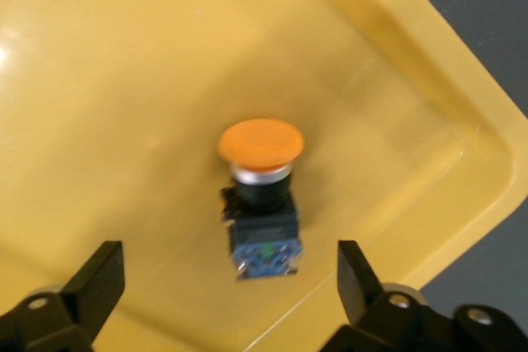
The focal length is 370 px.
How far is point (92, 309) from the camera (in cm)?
12.2
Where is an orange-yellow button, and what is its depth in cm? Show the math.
Pixel: (260, 145)
Opposite edges: (218, 144), (303, 144)
Size in the image = 303 - 218 = 85 px
Physical size ~ 3.9 cm
Distance from the camera = focal length * physical size / size in the image = 370 * 3.9 / 85 = 17.0 cm
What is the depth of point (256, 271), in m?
0.186
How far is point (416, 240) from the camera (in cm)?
21.3
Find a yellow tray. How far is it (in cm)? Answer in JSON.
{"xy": [152, 21], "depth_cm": 16.7}
